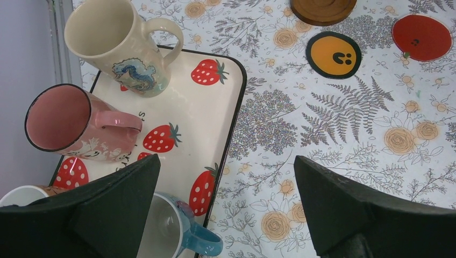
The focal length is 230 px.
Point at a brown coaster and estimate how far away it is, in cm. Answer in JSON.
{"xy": [322, 13], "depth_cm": 39.1}
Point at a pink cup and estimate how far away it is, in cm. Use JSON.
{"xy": [62, 126], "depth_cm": 31.3}
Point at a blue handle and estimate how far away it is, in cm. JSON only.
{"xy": [205, 243], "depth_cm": 24.5}
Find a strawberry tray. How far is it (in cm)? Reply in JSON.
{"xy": [190, 114], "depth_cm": 38.1}
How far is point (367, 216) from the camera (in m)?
0.07
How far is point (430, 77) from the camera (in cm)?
34.6
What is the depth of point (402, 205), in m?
0.07
